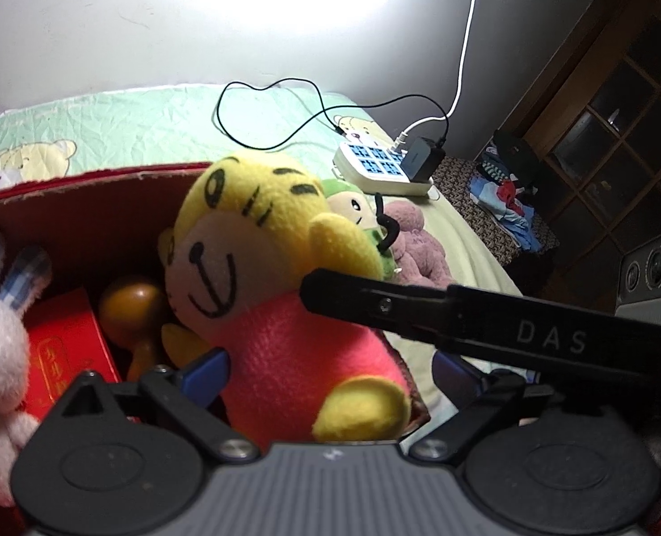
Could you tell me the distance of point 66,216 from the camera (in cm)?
15.3

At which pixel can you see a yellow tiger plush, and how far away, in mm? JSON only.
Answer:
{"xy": [254, 251], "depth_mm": 141}

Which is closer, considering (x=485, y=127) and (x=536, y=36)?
(x=536, y=36)

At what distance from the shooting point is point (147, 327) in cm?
19.7

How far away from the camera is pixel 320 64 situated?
62.1 cm

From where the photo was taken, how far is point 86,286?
7.70 inches

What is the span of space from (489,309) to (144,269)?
230 mm

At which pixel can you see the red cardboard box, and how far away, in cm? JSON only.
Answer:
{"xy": [80, 224], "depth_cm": 16.4}

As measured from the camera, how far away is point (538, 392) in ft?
0.268

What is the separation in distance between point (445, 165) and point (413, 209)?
2.453ft

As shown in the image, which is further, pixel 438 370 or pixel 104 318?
pixel 104 318

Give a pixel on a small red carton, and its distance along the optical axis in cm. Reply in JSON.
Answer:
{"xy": [66, 354], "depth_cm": 16.0}

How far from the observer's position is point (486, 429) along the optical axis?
0.067 metres

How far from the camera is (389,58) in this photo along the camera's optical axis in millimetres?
687

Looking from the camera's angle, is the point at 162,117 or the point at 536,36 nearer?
the point at 162,117

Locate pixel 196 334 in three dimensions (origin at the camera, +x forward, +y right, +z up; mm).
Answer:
(162, -70, -34)

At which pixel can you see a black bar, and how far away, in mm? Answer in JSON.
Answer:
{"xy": [482, 327], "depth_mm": 84}

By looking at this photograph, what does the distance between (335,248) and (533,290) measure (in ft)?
4.887

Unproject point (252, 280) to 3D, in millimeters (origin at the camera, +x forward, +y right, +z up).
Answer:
(143, -34, -5)

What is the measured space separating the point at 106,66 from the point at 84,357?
48.0cm

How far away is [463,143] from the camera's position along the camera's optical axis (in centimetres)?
119.9
